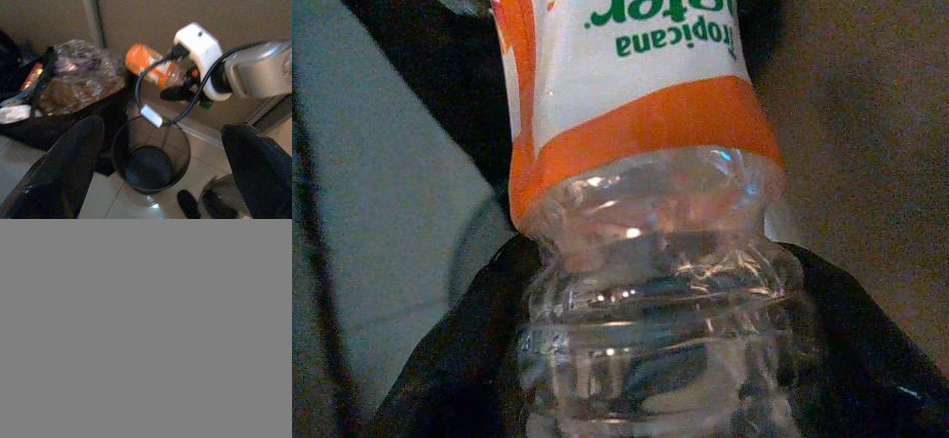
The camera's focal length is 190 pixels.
### Give me the depth of the bottle at 139,58.
32.7 cm.

### How far from point 252,196 is the bottle at 139,58?
28.7 cm.

### Which would the camera see as farther away: point 117,12 or point 274,200?
Point 117,12.

